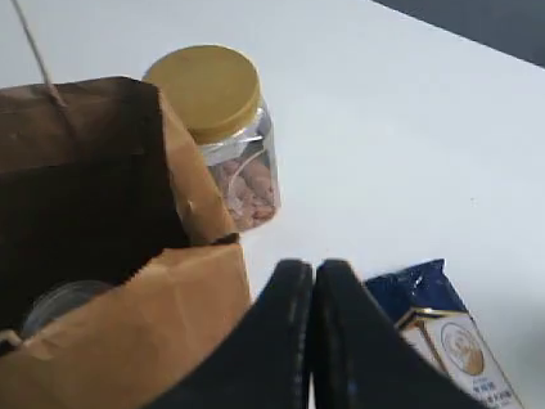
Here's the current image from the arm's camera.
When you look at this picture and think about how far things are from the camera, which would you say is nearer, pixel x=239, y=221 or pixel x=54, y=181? Pixel x=54, y=181.
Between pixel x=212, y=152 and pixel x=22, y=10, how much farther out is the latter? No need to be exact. 13 inches.
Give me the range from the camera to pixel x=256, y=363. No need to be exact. 3 inches.
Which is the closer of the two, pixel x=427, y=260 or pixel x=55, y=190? Pixel x=55, y=190.
